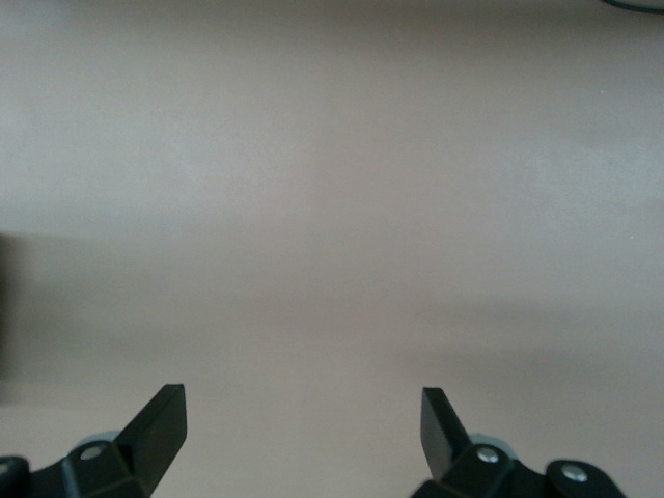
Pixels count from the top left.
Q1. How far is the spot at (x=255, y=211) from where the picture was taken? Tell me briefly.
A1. The camera depth at the spot at (x=255, y=211) is 54.3 centimetres.

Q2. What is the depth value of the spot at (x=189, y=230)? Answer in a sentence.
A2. From the look of it, the spot at (x=189, y=230) is 55.0 centimetres from the camera.

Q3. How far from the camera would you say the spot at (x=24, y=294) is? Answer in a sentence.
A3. Measured from the camera, the spot at (x=24, y=294) is 57.1 centimetres away.

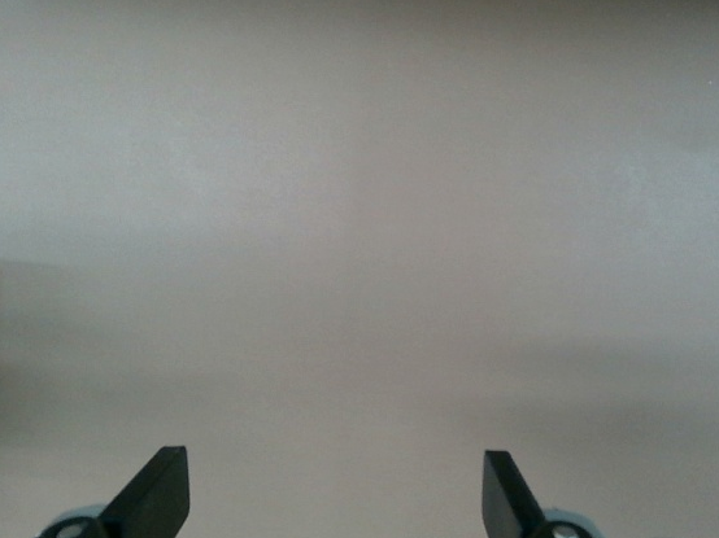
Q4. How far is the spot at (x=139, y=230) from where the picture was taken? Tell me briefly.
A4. The camera depth at the spot at (x=139, y=230) is 56.0 centimetres.

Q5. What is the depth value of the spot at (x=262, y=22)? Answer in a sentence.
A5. From the look of it, the spot at (x=262, y=22) is 53.6 centimetres from the camera.

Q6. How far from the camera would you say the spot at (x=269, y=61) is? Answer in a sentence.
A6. Measured from the camera, the spot at (x=269, y=61) is 53.7 centimetres away.

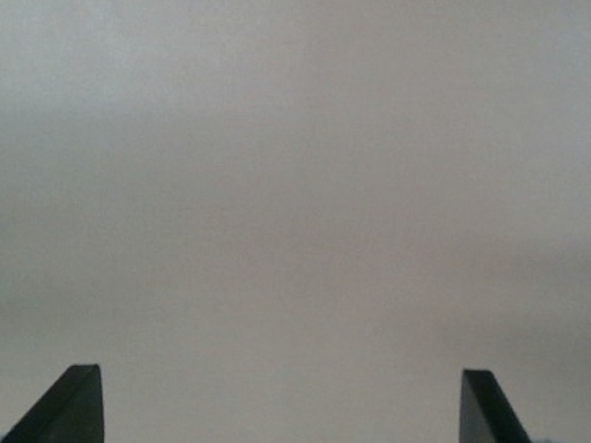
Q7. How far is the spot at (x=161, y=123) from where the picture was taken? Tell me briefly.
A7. The camera depth at the spot at (x=161, y=123) is 55.1 centimetres.

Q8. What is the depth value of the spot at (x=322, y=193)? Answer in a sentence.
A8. From the look of it, the spot at (x=322, y=193) is 54.7 centimetres from the camera.

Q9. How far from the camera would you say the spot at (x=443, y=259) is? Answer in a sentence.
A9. Measured from the camera, the spot at (x=443, y=259) is 54.5 centimetres away.

